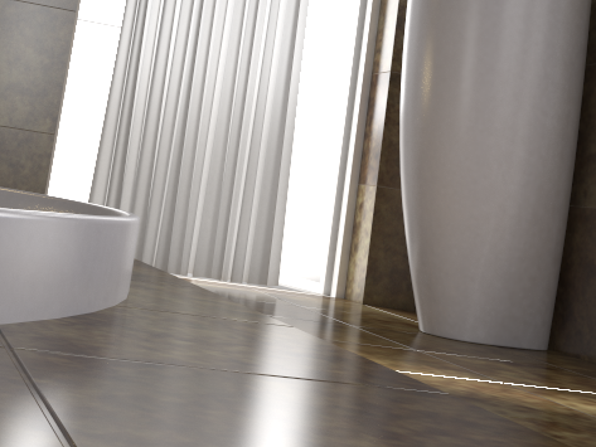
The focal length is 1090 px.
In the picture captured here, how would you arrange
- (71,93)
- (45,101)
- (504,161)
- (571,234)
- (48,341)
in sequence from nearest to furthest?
(48,341) < (504,161) < (571,234) < (45,101) < (71,93)

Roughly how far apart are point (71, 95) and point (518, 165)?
3.36 meters

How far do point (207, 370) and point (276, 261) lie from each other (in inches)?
98.3

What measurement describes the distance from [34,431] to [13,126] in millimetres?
2592

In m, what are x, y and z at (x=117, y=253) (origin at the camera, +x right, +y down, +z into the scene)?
(-0.18, 0.03, 1.08)

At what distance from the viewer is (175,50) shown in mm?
3095

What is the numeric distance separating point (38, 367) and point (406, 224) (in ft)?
7.01

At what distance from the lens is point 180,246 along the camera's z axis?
3.13 m

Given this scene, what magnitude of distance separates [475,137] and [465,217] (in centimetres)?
19

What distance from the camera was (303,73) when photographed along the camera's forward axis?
386 centimetres

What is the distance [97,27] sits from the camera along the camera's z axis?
5.54 meters

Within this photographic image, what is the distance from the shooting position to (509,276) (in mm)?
2675

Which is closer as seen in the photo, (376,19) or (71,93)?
(376,19)

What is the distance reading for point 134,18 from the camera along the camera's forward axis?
305 centimetres

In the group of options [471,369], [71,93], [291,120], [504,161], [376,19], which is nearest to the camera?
[471,369]

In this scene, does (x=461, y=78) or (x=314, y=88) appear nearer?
(x=461, y=78)

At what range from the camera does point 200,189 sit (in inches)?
126

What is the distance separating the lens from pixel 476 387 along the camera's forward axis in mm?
1924

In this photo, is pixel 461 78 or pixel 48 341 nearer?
pixel 48 341

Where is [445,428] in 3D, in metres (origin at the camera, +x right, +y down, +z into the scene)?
(0.09, 0.12, 0.71)

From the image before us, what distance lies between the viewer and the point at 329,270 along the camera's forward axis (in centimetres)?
358

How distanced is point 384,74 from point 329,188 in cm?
44

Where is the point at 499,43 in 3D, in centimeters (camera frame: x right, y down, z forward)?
(48, -43, 258)
